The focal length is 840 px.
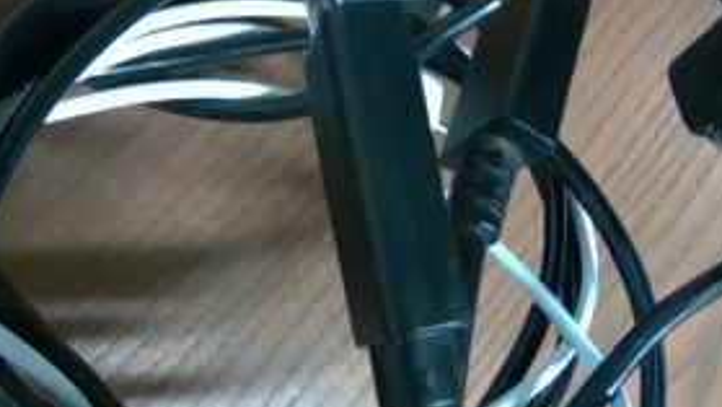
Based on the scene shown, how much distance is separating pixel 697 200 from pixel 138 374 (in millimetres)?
163

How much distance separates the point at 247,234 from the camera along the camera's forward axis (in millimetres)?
171

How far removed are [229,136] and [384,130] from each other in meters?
0.088

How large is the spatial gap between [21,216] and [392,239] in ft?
0.296

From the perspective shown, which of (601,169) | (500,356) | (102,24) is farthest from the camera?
(601,169)

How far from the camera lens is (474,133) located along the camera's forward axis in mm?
123

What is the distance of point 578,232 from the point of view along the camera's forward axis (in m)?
0.180

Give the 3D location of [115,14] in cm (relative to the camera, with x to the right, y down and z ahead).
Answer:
(-4.2, -3.2, 15.0)

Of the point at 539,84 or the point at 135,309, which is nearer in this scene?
the point at 539,84

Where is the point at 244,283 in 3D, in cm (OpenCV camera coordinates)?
(-2.3, 1.6, 17.0)

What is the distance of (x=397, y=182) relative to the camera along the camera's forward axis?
0.287 feet

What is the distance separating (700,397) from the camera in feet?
0.764

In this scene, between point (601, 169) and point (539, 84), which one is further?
point (601, 169)

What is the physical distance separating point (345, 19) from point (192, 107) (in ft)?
0.264

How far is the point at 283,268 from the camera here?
0.573 feet

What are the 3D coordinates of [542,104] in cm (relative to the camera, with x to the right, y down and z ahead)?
(2.7, -1.4, 12.3)

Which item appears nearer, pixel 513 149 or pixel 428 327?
pixel 428 327

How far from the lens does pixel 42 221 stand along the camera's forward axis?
15.3cm

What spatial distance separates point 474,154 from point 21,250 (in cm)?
8.3

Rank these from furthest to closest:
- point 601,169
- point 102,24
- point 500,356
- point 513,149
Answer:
point 601,169 → point 500,356 → point 102,24 → point 513,149

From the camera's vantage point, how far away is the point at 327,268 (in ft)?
0.588

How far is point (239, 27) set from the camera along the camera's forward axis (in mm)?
169
